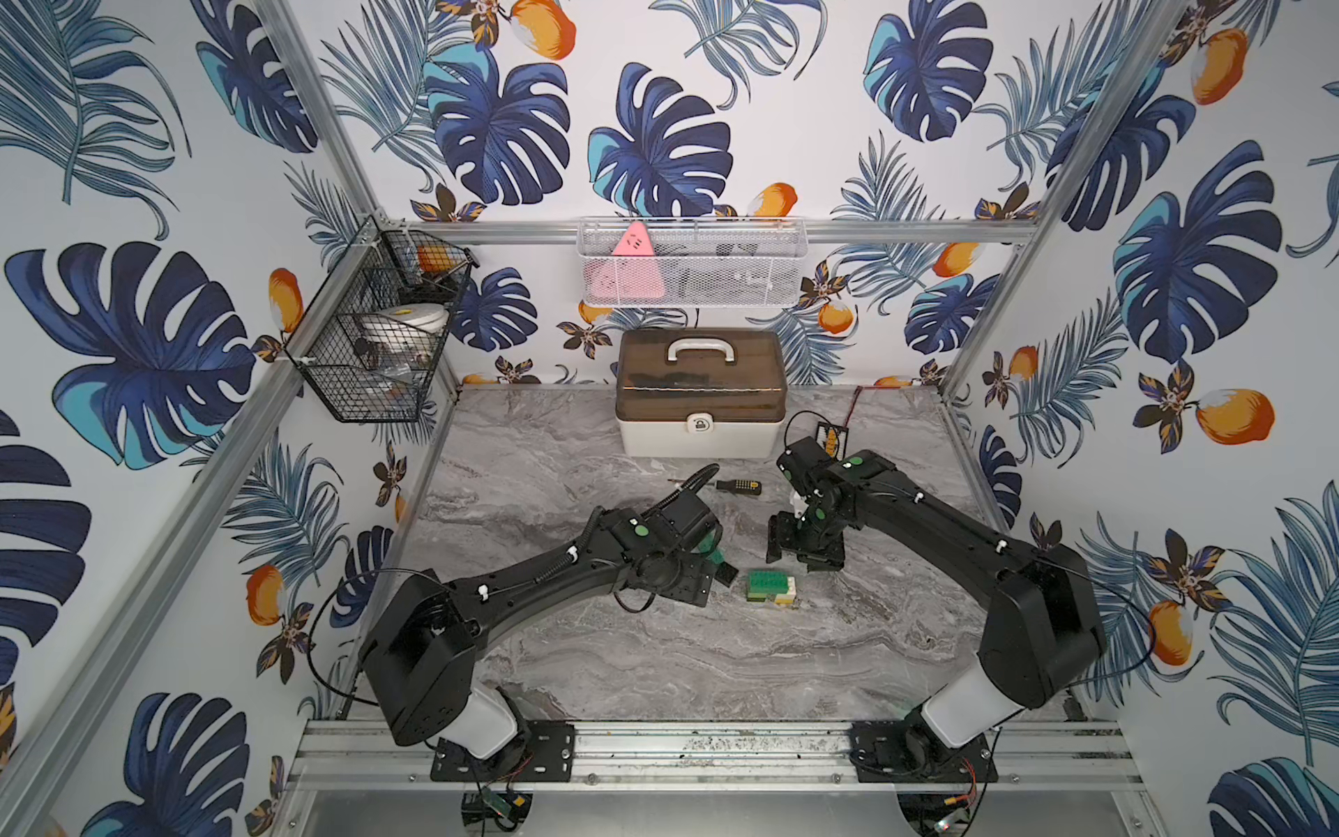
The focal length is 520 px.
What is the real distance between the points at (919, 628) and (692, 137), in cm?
89.4
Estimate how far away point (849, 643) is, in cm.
87.0
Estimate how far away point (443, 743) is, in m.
0.764
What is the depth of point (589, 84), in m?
0.784
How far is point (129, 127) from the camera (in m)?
0.530
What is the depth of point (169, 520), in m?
0.557
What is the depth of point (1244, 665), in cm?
60.5
